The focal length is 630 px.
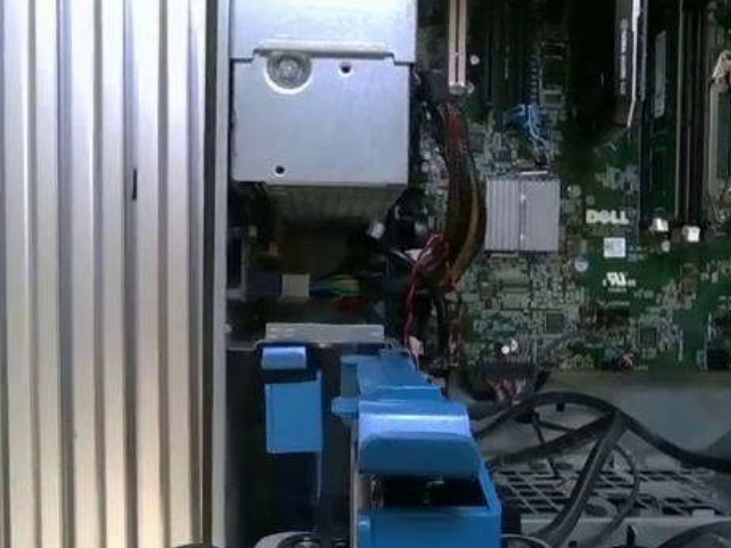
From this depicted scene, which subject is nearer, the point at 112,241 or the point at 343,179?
the point at 343,179

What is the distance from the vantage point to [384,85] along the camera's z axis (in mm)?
229

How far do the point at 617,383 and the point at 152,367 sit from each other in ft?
0.947

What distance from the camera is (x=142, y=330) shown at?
0.386m

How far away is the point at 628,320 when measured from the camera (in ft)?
1.253

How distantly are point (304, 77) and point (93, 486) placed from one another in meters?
0.292

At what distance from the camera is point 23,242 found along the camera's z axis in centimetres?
37.6

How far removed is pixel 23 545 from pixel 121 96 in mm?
284

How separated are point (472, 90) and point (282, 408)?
0.764ft

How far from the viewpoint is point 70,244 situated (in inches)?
15.01

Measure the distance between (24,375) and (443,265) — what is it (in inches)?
10.37

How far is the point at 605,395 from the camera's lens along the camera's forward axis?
39.0 cm

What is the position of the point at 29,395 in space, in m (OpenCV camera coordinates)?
(-0.207, 0.075, 0.374)

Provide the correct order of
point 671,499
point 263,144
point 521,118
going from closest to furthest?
point 263,144 → point 671,499 → point 521,118

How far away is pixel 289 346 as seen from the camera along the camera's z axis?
0.759ft

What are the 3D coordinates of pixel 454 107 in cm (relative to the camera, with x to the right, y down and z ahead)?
(4.2, -7.9, 30.9)

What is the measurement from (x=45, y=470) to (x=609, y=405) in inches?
13.79

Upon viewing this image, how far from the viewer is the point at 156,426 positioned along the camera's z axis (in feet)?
1.259

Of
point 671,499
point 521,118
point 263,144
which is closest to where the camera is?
point 263,144

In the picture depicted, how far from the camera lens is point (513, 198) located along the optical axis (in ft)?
1.220

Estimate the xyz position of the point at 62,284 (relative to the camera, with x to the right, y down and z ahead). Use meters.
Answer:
(-0.186, 0.006, 0.380)

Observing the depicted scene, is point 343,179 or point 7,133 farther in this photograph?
point 7,133

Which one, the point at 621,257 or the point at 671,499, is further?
the point at 621,257
